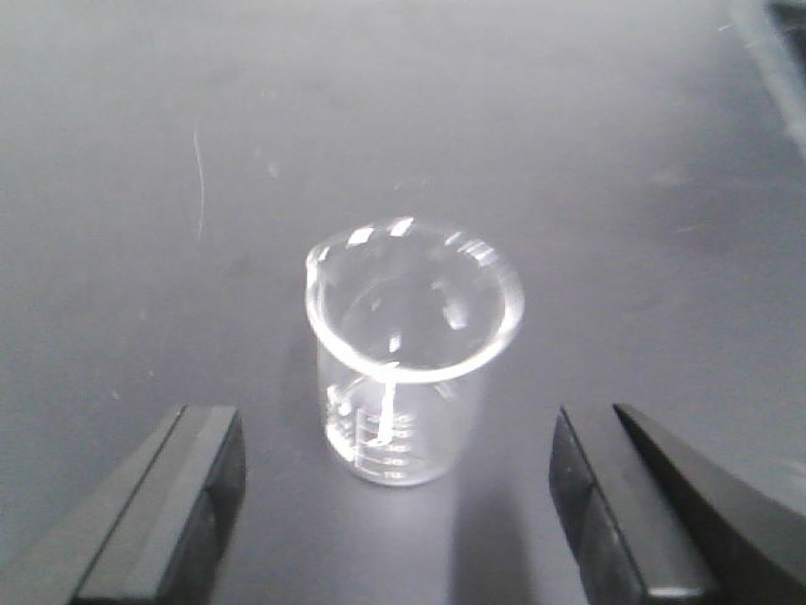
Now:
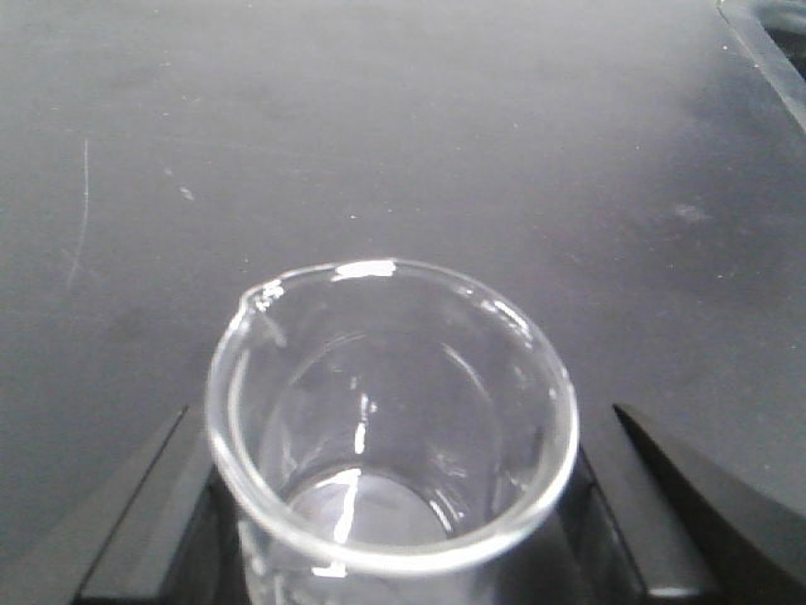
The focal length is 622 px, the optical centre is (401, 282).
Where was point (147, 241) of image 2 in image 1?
[248, 206]
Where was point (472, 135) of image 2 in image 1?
[493, 117]
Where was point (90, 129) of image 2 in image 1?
[195, 120]
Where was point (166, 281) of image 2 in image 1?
[265, 235]
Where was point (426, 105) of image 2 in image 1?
[456, 92]
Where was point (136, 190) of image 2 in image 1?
[236, 168]
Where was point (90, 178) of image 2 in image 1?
[201, 159]
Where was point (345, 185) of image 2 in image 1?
[391, 161]
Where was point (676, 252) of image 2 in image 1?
[652, 211]
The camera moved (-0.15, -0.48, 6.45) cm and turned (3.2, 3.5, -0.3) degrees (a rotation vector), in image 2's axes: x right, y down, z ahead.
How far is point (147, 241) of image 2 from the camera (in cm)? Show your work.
Match in image 1: (248, 206)
Lens distortion: small
Without the rotation = (248, 206) rotated by (-3.2, -3.5, 0.3) degrees = (208, 239)
Disparity in x = 208 - 147 = 61 px
Pixels from centre = 208 - 401 = -193 px
Depth = (focal length × move right - pixels from centre × move ahead) / disparity = (622 × (-0.15) - (-193) × 6.45) / 61 = (-93.3 - (-1244.85)) / 61 = 1151.55 / 61 = 18.9 cm
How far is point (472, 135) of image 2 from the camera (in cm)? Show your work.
Match in image 1: (493, 117)
Lens distortion: small
Without the rotation = (493, 117) rotated by (-3.2, -3.5, 0.3) degrees = (454, 155)
Disparity in y = 155 - 135 = 20 px
Pixels from centre = 155 - 282 = -127 px
Depth = (focal length × move down - pixels from centre × move ahead) / disparity = (622 × (-0.48) - (-127) × 6.45) / 20 = (-298.56 - (-819.15)) / 20 = 520.59 / 20 = 26.0 cm
